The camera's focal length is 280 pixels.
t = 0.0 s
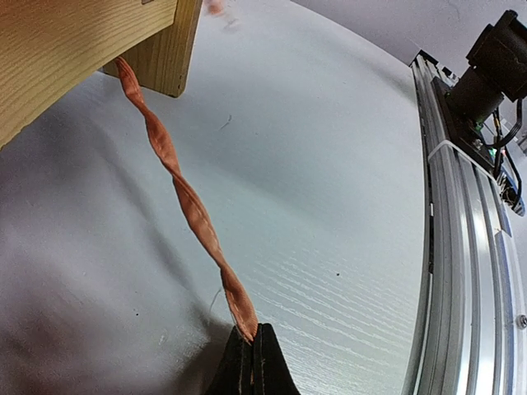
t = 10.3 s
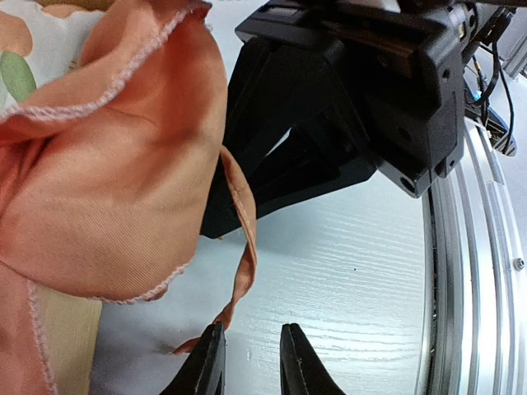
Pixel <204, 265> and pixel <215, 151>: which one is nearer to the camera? Pixel <215, 151>
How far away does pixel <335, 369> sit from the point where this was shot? Approx. 0.13m
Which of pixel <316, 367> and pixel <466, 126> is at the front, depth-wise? Pixel <316, 367>
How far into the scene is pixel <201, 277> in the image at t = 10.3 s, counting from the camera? Approx. 0.15m
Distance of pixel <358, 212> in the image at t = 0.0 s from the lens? Approx. 0.16m
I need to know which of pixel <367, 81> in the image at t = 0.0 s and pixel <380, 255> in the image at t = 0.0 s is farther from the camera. Pixel <367, 81> in the image at t = 0.0 s
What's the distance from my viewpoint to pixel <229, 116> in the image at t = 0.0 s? Approx. 0.17m
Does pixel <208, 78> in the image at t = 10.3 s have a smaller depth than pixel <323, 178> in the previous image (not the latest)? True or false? True
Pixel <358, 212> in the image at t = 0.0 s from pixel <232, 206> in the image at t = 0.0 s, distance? Approx. 0.08m
